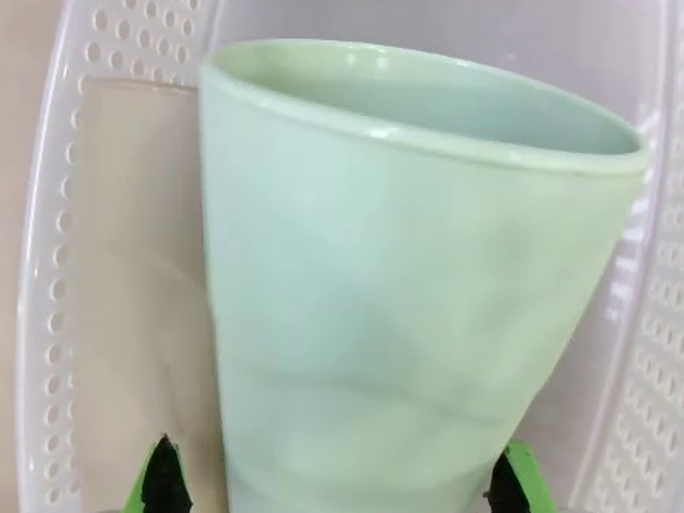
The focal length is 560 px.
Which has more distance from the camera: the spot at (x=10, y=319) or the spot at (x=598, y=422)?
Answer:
the spot at (x=10, y=319)
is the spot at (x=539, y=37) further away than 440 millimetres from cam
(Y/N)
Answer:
N
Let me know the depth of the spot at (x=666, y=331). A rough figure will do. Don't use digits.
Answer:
one hundred sixty-one millimetres
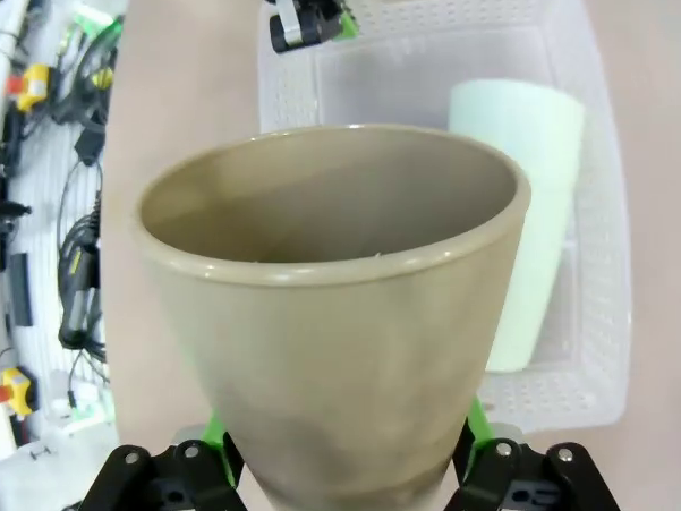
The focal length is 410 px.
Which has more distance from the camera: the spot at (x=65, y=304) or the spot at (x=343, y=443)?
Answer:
the spot at (x=65, y=304)
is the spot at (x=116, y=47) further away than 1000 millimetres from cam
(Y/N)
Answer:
N
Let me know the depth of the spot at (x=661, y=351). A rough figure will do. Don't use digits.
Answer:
two hundred forty millimetres
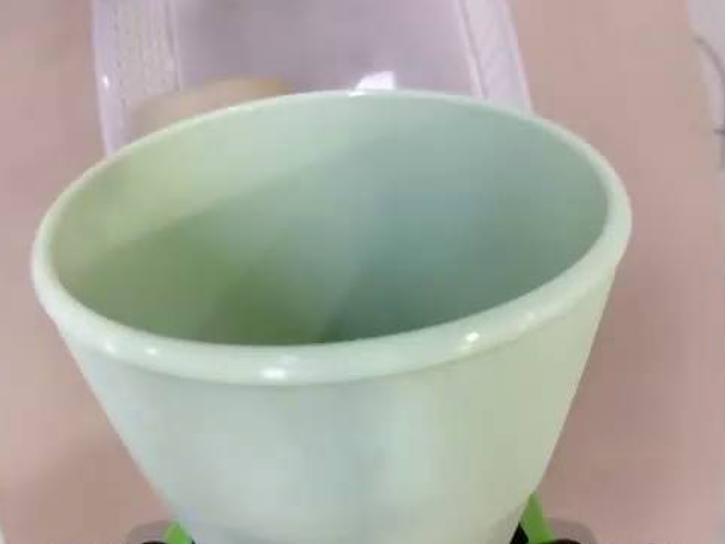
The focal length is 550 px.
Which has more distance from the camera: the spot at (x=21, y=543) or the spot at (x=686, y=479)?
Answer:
the spot at (x=21, y=543)
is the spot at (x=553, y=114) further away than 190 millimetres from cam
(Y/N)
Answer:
Y
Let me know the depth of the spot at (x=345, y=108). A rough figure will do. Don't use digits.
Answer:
one hundred nineteen millimetres
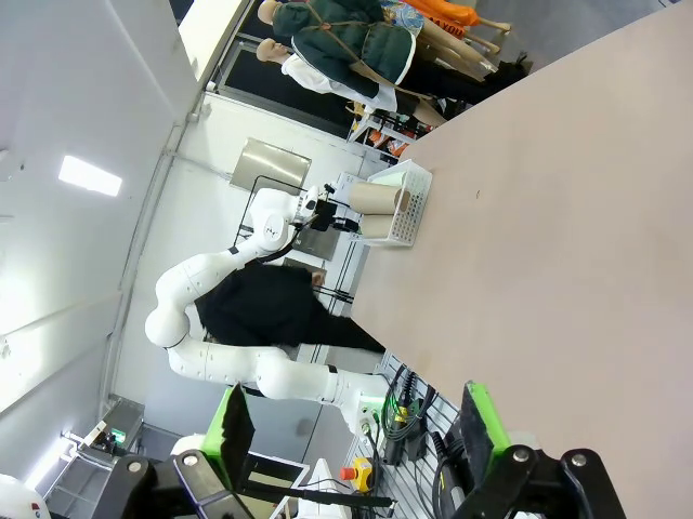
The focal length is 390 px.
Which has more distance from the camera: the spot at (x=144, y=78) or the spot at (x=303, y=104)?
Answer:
the spot at (x=303, y=104)
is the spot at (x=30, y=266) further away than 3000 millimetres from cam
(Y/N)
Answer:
N
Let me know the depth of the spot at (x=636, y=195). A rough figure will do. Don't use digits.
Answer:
three hundred forty-six millimetres
